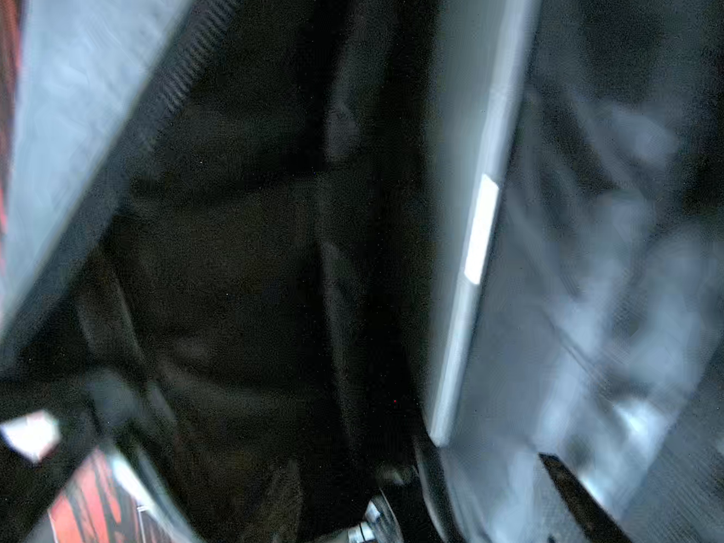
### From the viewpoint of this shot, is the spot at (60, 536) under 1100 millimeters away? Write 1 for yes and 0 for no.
1

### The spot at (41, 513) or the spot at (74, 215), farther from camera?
spot at (41, 513)

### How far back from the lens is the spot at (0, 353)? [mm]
95

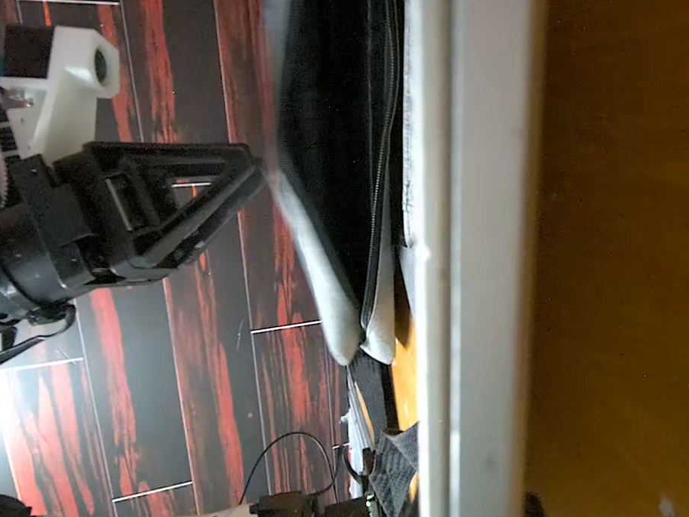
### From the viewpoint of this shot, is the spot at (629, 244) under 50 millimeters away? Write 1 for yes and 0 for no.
0

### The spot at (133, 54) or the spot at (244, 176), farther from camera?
spot at (133, 54)

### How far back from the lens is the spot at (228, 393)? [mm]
923

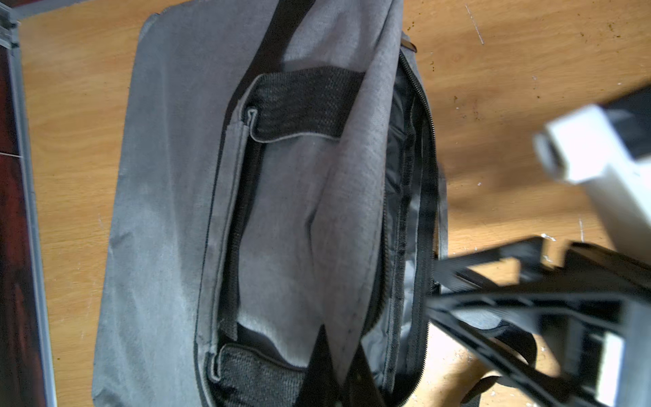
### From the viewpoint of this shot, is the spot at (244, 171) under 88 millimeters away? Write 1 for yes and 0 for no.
0

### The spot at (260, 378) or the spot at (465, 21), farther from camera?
spot at (465, 21)

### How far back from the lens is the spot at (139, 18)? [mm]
315

